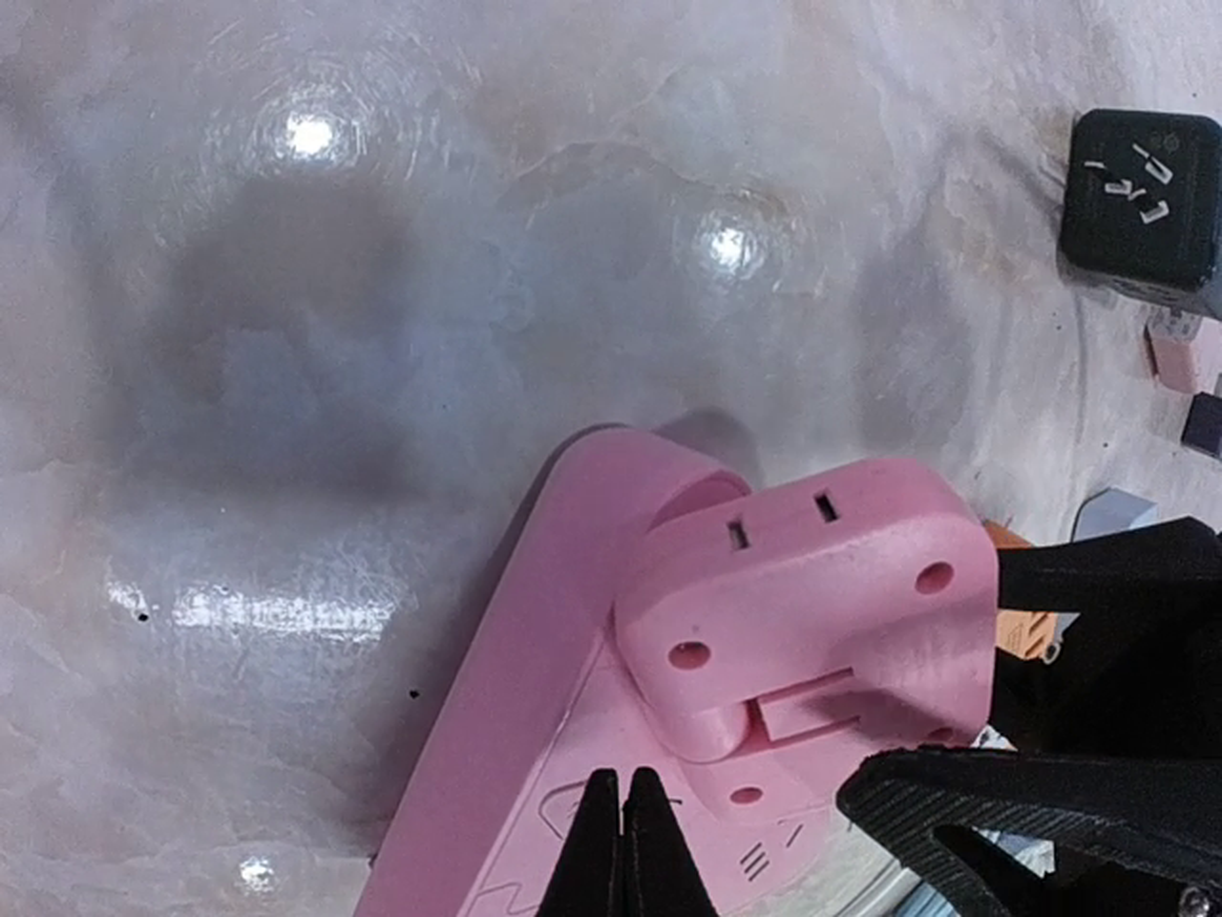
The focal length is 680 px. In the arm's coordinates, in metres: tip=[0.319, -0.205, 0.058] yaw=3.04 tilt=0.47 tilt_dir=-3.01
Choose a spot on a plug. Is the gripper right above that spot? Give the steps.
Plug: pixel (802, 612)
Going straight down, the gripper lands at: (585, 742)
Gap right in the picture ≈ 0.026 m
Gap up in the picture ≈ 0.029 m
Picture right, in the arm's axes = (cos(yaw), sin(yaw)) = (cos(3.04), sin(3.04)) = (-0.995, 0.101)
Picture up, in the arm's axes = (-sin(yaw), cos(yaw)) = (-0.101, -0.995)
Move = gap right × picture right + gap up × picture up = 0.026 × (-0.995, 0.101) + 0.029 × (-0.101, -0.995) = (-0.029, -0.026) m
Target = tip + move = (0.319, -0.205) + (-0.029, -0.026) = (0.290, -0.231) m
Distance to move = √((-0.029)² + (-0.026)²) = 0.039 m
Lined up (within 0.02 m)? 0.039 ≥ 0.02, so no
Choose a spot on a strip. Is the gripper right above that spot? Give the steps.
Strip: pixel (516, 765)
Going straight down, the gripper lands at: (585, 742)
Gap right in the picture ≈ -0.012 m
Gap up in the picture ≈ -0.004 m
Picture right, in the arm's axes = (cos(yaw), sin(yaw)) = (cos(3.04), sin(3.04)) = (-0.995, 0.101)
Picture up, in the arm's axes = (-sin(yaw), cos(yaw)) = (-0.101, -0.995)
Move = gap right × picture right + gap up × picture up = -0.012 × (-0.995, 0.101) + (-0.004) × (-0.101, -0.995) = (0.012, 0.003) m
Target = tip + move = (0.319, -0.205) + (0.012, 0.003) = (0.331, -0.202) m
Distance to move = √(0.012² + 0.003²) = 0.012 m
Lined up (within 0.02 m)? 0.012 < 0.02, so yes
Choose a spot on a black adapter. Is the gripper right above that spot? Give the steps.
Black adapter: pixel (1144, 195)
Going straight down, the gripper lands at: (585, 742)
Gap right in the picture ≈ 0.189 m
Gap up in the picture ≈ 0.101 m
Picture right, in the arm's axes = (cos(yaw), sin(yaw)) = (cos(3.04), sin(3.04)) = (-0.995, 0.101)
Picture up, in the arm's axes = (-sin(yaw), cos(yaw)) = (-0.101, -0.995)
Move = gap right × picture right + gap up × picture up = 0.189 × (-0.995, 0.101) + 0.101 × (-0.101, -0.995) = (-0.198, -0.081) m
Target = tip + move = (0.319, -0.205) + (-0.198, -0.081) = (0.121, -0.286) m
Distance to move = √((-0.198)² + (-0.081)²) = 0.214 m
Lined up (within 0.02 m)? 0.214 ≥ 0.02, so no
